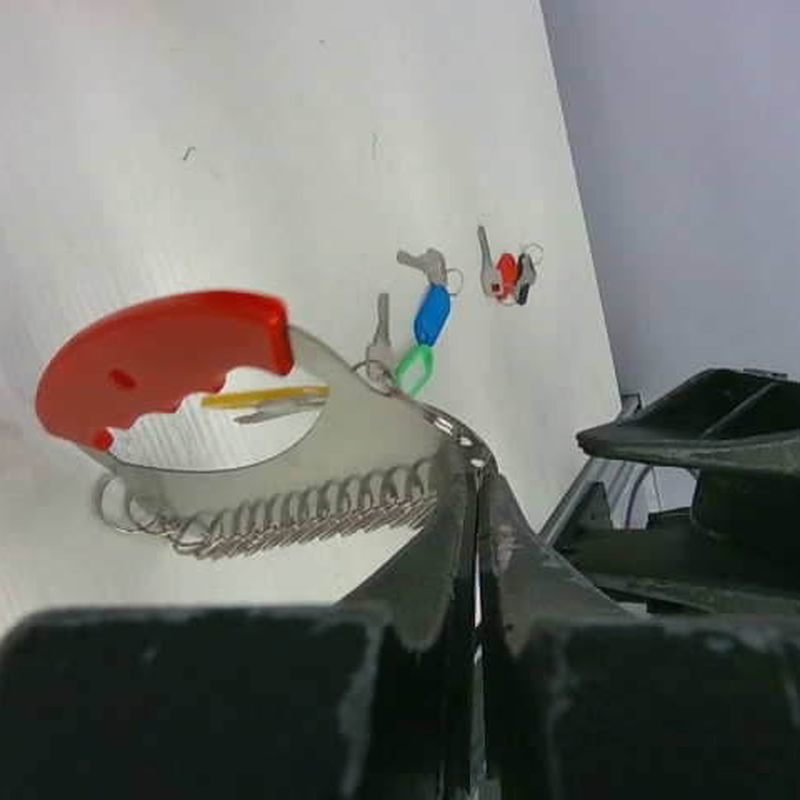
State the lateral offset of the loose keys at pixel (x=430, y=310) with respect to the gripper tips. Tell me briefly.
Answer:
Around 1.2 inches left.
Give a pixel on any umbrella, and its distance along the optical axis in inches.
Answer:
I can't spot any umbrella.
